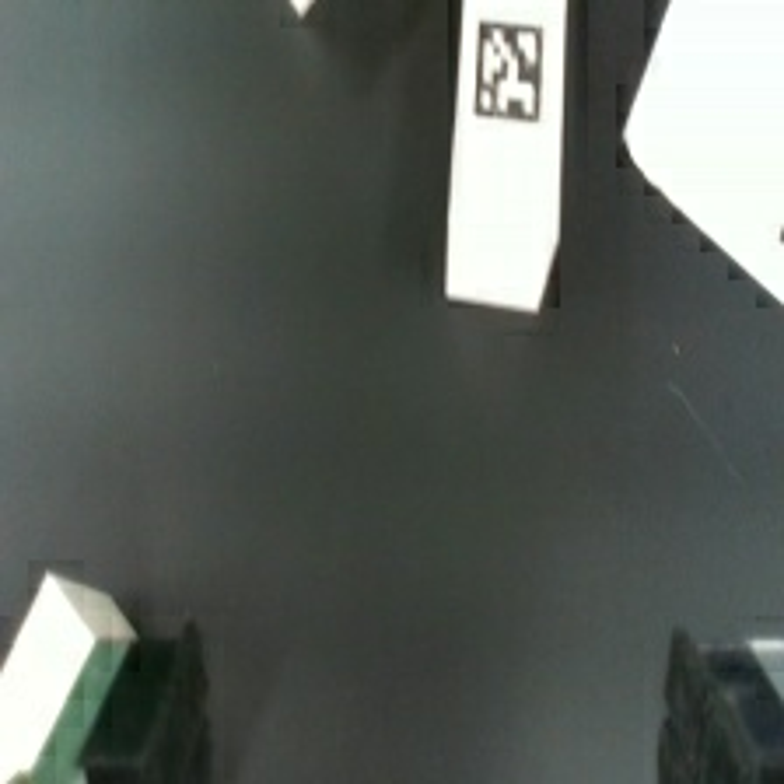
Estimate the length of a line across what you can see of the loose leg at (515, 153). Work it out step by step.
True size ≈ 3.1 cm
Opposite edges: (453, 151), (562, 156)
Apparent size = sqrt((562 - 453)^2 + (156 - 151)^2) = 109 px
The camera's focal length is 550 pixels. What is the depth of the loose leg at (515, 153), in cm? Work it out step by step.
Distance from the camera = focal length * true size / apparent size = 550 * 3.1 / 109 = 15.6 cm
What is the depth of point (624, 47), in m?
0.199
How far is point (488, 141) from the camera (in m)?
0.163
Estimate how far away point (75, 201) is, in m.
0.200
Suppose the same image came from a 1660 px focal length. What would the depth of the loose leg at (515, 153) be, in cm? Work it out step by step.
Distance from the camera = focal length * true size / apparent size = 1660 * 3.1 / 109 = 47.2 cm
